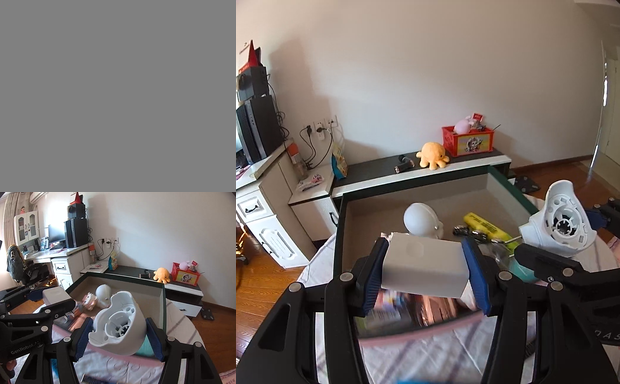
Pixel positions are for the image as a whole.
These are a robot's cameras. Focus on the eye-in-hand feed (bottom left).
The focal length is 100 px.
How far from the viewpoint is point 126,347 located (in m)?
0.080

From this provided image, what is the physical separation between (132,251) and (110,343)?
1.291 meters

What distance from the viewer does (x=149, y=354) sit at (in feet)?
0.453

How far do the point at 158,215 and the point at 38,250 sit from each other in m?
2.364

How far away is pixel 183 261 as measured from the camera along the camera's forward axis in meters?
1.073

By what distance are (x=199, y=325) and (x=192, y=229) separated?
1.218 m

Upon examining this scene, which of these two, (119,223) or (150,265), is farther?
(150,265)

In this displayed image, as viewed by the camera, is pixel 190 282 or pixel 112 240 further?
pixel 112 240

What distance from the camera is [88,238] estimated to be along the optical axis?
1241 millimetres

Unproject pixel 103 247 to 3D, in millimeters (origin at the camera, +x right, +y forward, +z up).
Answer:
(-196, 1313, 555)

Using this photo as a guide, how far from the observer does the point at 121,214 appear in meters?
1.016

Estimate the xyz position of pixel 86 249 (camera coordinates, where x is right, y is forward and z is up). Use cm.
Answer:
(-40.5, 121.3, 50.4)

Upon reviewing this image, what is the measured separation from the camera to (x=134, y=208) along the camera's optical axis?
93.0 centimetres

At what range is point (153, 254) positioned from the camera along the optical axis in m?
1.176

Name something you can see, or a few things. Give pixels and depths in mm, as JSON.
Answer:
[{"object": "striped bed sheet", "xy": [120, 367], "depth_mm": 155}, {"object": "white plastic housing", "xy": [120, 326], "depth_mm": 99}]

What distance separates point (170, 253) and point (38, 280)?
2055 millimetres

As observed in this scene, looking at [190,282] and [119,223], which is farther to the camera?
[119,223]

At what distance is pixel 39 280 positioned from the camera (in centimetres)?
137.8
